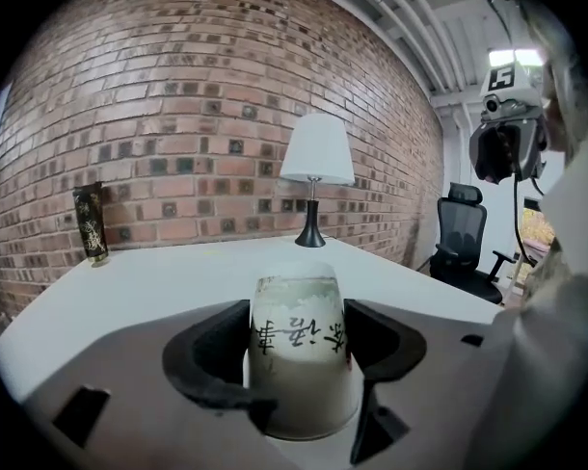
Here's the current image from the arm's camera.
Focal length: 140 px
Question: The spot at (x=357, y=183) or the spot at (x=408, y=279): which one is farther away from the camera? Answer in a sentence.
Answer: The spot at (x=357, y=183) is more distant.

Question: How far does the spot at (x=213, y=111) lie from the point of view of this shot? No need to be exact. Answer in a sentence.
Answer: The camera is 32 cm from the spot at (x=213, y=111).

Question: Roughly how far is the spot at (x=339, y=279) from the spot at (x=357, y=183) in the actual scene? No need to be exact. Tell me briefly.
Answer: Around 58 cm.

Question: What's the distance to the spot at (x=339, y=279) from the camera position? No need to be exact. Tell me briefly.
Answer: Roughly 26 cm from the viewpoint.

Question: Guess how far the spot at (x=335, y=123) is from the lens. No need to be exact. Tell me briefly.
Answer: Maybe 32 cm.

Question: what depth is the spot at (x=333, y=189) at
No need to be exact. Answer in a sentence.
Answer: The spot at (x=333, y=189) sits about 60 cm away.

